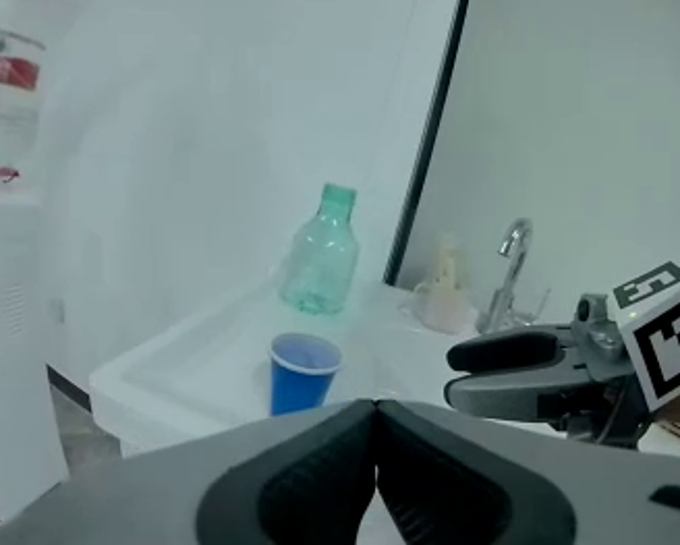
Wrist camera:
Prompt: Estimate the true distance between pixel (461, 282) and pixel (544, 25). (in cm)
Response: about 79.3 centimeters

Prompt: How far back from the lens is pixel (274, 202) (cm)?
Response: about 72.7 centimeters

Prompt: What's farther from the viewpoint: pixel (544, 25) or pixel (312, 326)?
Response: pixel (544, 25)

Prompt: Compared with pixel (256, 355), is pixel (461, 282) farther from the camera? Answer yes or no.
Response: yes

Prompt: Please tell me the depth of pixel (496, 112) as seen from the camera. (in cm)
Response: about 70.0 centimeters

